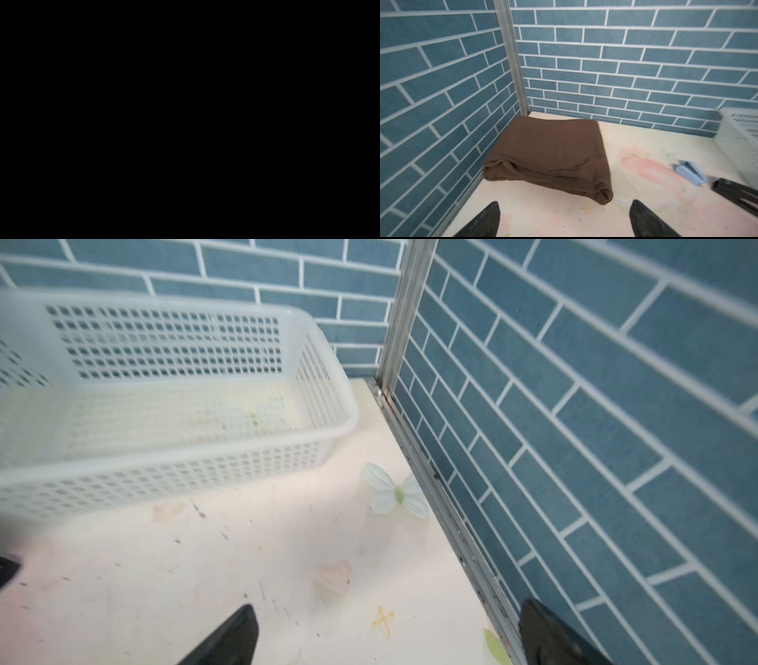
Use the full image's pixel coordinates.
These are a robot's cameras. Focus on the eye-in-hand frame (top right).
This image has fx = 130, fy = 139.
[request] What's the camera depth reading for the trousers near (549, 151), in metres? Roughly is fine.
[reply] 0.41
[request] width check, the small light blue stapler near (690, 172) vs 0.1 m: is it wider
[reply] No.
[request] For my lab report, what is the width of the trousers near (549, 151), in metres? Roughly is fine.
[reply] 0.23
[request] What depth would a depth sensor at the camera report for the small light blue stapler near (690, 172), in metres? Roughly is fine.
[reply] 0.36
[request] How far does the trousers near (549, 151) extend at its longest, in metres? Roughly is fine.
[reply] 0.34
